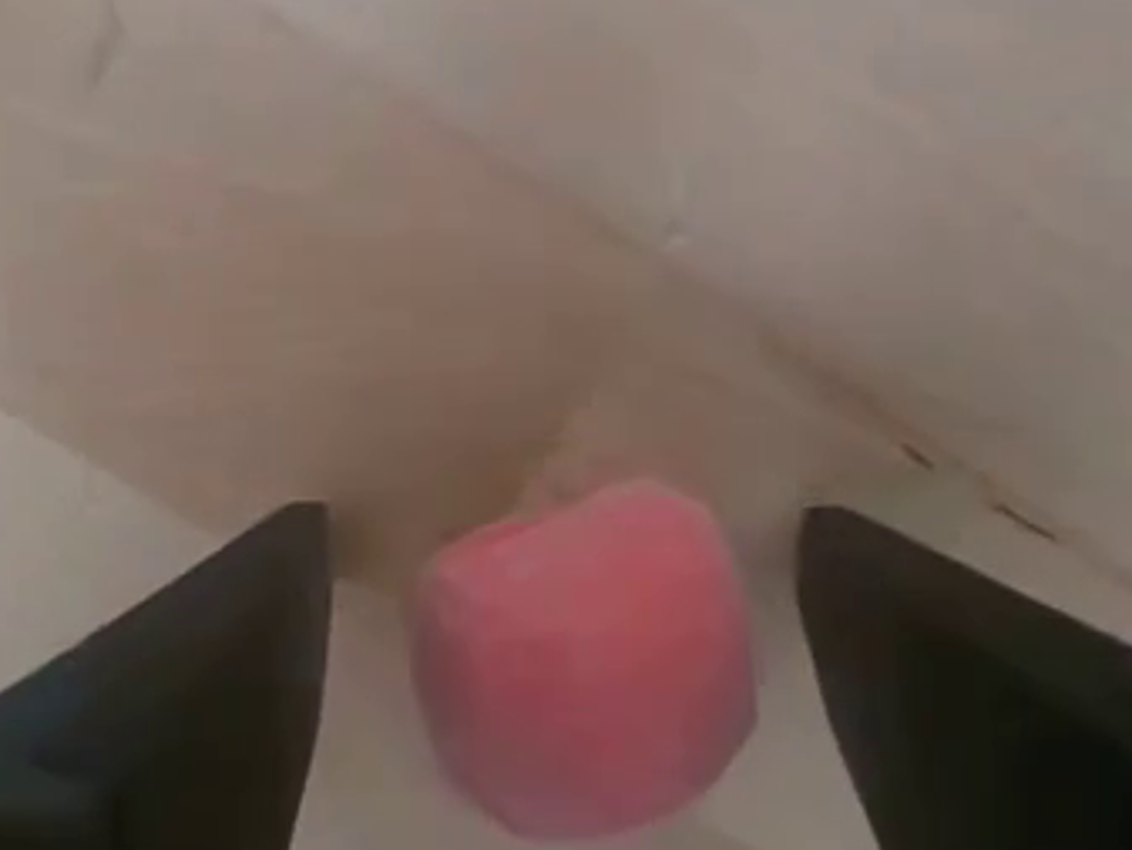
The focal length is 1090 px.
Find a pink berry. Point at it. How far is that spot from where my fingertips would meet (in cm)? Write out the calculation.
Where the fingertips would meet: pixel (593, 563), depth ~ 10.9 cm
Pink berry: pixel (586, 653), depth ~ 11.6 cm
Ahead = object depth - fingertip depth = 11.6 - 10.9 = 0.7 cm
Right of the fingertips ~ 0.0 cm
Down from the fingertips ~ 1.1 cm
Distance = sqrt(ahead**2 + right**2 + down**2) = sqrt(0.7**2 + 0.0**2 + 1.1**2) = 1.3 cm
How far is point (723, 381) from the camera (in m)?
0.106
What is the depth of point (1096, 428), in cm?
10.6
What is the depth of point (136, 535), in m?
0.112
